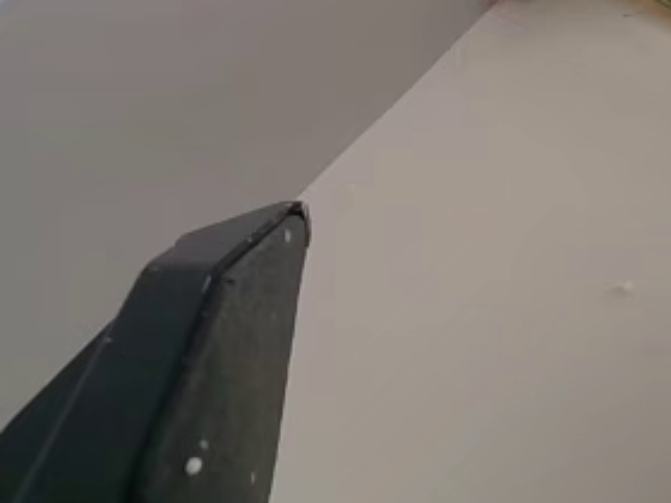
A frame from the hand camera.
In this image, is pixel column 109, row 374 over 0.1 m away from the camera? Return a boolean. False
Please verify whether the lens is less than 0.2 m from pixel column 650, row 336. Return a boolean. False
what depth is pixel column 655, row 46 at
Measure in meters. 0.361
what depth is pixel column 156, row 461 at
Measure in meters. 0.065
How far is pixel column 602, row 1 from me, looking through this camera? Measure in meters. 0.389
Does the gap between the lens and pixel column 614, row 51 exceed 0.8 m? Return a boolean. False
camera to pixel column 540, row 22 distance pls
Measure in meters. 0.403
